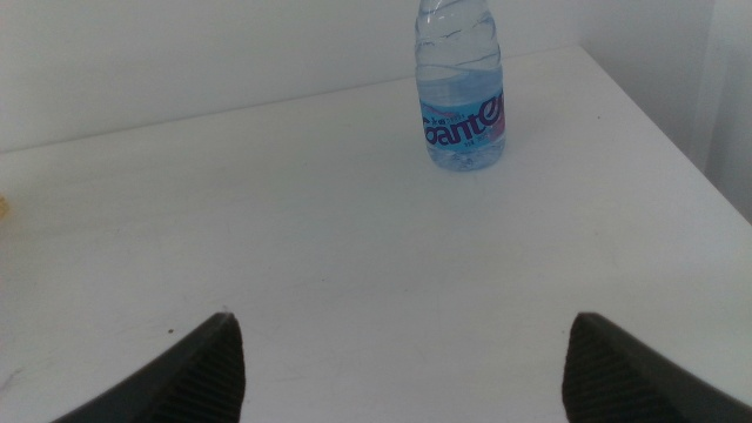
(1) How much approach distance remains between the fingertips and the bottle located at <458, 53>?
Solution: Approx. 28.8 cm
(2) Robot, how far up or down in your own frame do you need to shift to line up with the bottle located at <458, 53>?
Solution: Up by 4.5 cm
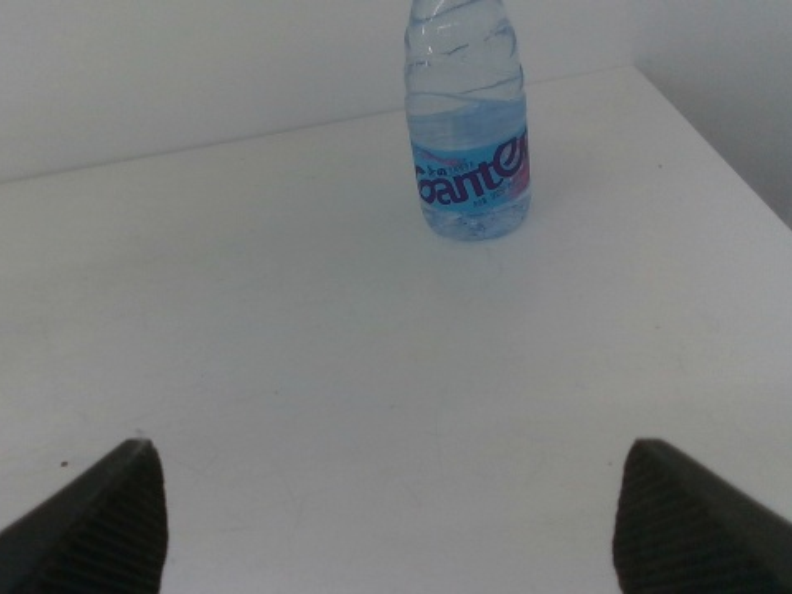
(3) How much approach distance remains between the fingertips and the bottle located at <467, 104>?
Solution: Approx. 29.1 cm
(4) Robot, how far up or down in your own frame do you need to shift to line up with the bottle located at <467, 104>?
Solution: Up by 3.1 cm
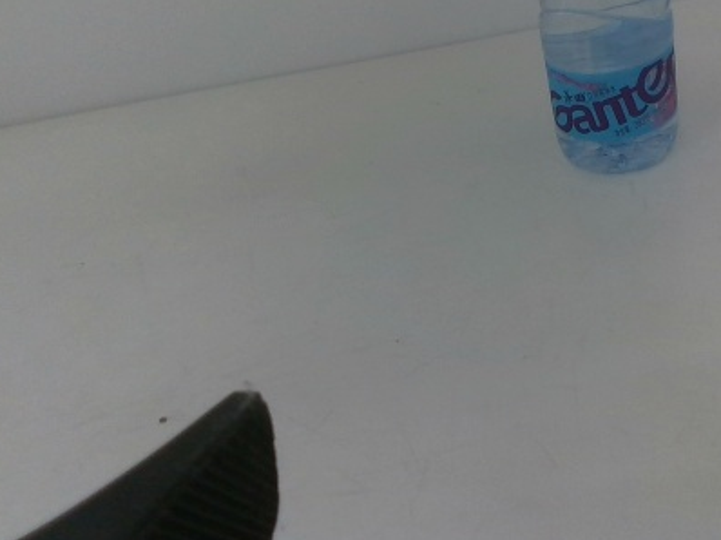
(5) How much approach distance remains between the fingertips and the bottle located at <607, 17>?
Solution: Approx. 28.9 cm
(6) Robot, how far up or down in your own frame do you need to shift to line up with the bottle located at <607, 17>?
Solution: Up by 3.4 cm
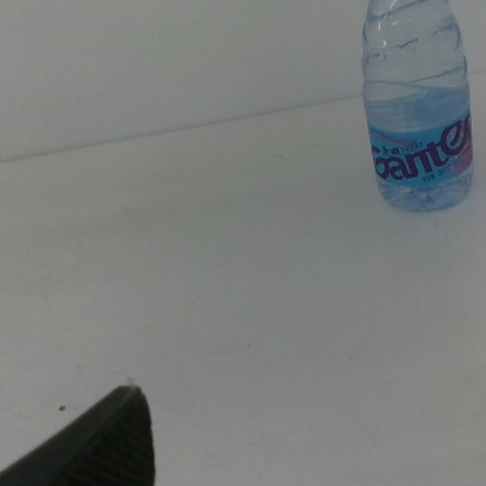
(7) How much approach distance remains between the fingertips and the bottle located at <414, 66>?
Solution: Approx. 28.9 cm
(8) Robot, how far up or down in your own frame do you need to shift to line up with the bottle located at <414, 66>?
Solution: Up by 4.5 cm
